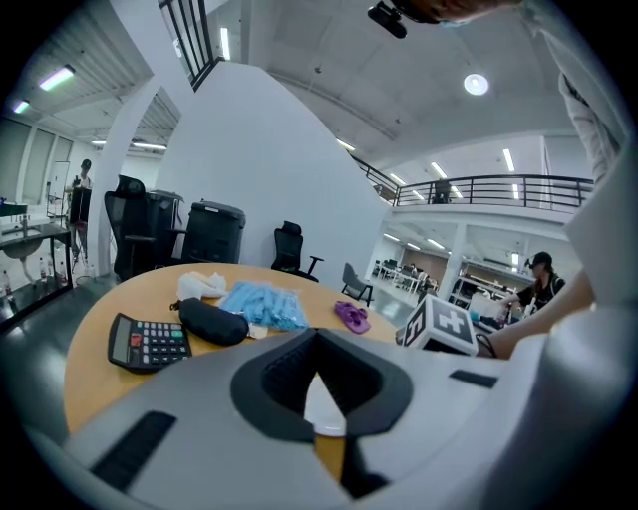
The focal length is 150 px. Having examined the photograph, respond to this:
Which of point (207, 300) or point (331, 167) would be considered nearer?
point (207, 300)

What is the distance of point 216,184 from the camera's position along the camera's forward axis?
1.666 m

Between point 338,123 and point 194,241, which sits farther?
point 338,123

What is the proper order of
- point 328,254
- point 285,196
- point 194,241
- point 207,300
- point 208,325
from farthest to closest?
point 328,254, point 285,196, point 194,241, point 207,300, point 208,325

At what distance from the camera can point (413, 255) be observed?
5.439m

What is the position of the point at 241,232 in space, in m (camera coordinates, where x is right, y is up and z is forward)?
(-0.867, 0.252, 1.586)

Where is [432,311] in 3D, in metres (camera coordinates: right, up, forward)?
(0.122, -0.061, 0.134)

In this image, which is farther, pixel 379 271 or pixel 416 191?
pixel 379 271

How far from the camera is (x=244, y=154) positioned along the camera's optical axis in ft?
5.649

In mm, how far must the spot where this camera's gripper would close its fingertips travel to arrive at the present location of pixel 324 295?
644

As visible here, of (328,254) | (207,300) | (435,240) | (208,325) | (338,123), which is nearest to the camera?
(208,325)

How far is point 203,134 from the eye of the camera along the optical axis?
1.412 m

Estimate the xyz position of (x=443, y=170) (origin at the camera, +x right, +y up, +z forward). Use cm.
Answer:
(402.4, 271.9, 365.3)

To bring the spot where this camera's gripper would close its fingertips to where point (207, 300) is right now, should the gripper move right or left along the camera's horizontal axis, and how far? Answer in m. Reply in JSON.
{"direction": "left", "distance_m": 0.328}

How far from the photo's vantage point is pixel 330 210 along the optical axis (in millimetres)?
2472

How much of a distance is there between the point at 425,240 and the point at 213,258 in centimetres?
595.2

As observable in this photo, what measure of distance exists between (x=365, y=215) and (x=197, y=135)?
3041 mm

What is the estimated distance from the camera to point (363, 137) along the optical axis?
4.151 meters

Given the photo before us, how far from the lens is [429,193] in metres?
3.477

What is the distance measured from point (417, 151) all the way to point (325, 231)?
4039 millimetres

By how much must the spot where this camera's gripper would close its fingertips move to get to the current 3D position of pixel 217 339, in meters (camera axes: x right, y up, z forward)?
(-0.204, -0.112, 0.129)

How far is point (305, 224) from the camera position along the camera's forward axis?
2.337 m

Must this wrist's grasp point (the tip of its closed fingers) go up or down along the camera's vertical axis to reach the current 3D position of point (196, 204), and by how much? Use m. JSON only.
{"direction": "up", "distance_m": 0.535}

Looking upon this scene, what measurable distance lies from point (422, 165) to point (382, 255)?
138.27 inches

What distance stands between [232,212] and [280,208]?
0.871 meters

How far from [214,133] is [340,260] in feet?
9.345

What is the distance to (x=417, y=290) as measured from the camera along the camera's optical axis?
499.8 cm
